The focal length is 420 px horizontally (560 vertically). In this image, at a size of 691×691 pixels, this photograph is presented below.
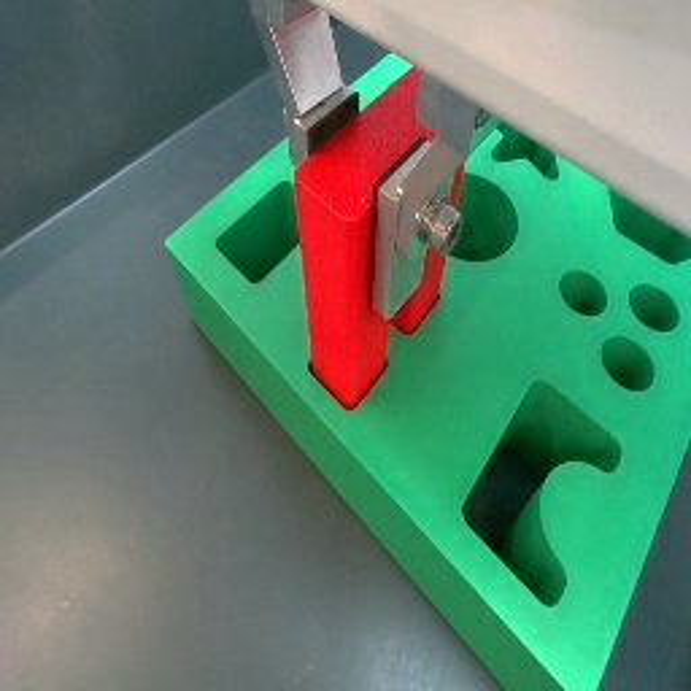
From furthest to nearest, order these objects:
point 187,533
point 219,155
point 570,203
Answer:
point 219,155, point 570,203, point 187,533

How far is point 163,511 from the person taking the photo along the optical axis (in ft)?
0.67

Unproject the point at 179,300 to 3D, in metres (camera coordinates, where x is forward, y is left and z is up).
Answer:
(0.263, 0.099, 0.021)

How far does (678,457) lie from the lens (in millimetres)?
161

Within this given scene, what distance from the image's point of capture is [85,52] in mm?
271

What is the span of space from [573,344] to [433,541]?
0.10 m

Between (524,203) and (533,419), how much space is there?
9.0 centimetres

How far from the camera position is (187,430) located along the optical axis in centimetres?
22.3

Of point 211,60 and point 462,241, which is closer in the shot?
point 462,241

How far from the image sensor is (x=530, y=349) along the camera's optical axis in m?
0.18

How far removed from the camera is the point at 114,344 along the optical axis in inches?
9.76

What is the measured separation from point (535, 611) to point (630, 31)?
13.0 centimetres

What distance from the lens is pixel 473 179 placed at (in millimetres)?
239

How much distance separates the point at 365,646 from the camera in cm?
17.7

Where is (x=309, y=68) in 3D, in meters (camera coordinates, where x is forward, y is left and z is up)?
(0.122, 0.008, 0.060)

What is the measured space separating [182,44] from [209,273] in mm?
185

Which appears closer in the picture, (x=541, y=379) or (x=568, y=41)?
(x=568, y=41)

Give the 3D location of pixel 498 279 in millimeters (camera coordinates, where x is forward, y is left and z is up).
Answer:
(202, -77, 24)

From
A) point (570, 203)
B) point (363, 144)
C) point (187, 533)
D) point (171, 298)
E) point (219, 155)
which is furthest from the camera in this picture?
point (219, 155)

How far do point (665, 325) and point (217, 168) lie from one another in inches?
11.48

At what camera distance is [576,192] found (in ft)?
0.75

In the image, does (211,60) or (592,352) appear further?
(211,60)

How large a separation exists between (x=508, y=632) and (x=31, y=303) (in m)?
0.29
